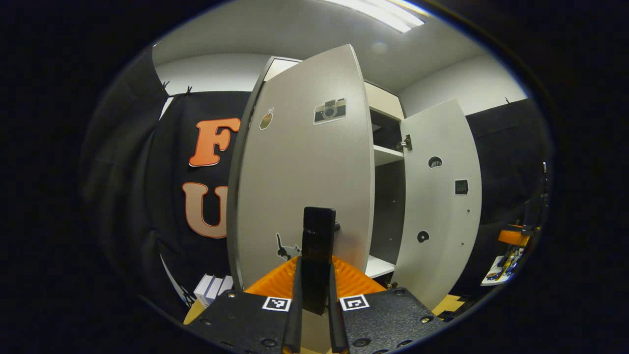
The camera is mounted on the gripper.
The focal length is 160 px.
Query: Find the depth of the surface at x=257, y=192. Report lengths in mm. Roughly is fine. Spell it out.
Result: two hundred one millimetres
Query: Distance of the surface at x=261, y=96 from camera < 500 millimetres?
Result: yep
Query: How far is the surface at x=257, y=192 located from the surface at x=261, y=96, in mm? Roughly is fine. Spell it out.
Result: one hundred ninety-one millimetres
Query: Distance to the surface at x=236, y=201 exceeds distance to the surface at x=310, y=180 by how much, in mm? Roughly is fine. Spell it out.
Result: thirty-six millimetres
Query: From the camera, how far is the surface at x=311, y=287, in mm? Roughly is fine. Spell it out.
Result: one hundred fifteen millimetres
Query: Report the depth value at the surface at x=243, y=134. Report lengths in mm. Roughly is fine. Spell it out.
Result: two hundred sixteen millimetres
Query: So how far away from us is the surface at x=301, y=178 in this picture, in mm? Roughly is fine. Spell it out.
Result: one hundred seventy-four millimetres
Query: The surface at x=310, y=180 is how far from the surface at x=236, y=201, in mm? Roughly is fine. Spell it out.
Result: one hundred seventeen millimetres
